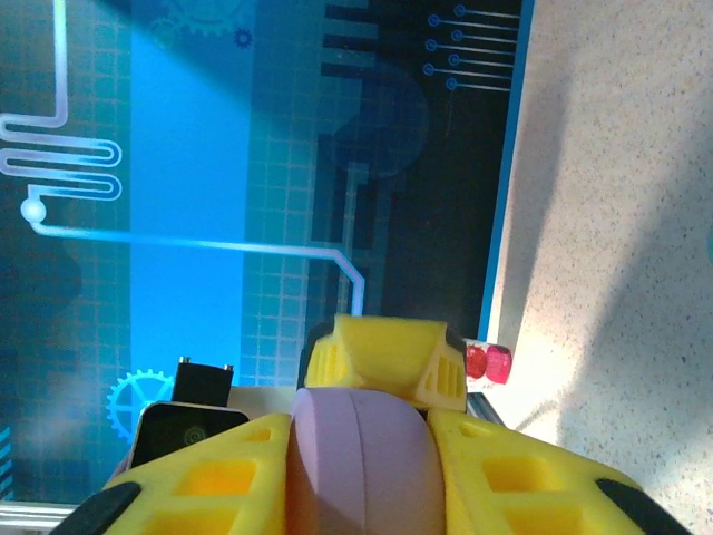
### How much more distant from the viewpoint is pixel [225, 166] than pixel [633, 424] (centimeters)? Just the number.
37.1

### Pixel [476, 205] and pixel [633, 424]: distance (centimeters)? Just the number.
45.5

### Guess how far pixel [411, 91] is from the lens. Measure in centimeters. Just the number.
69.9

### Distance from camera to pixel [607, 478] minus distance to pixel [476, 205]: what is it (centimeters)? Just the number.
-66.8

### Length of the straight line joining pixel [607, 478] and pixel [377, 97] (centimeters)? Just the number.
70.8

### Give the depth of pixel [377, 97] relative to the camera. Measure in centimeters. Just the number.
69.9

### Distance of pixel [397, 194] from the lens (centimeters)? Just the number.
72.4

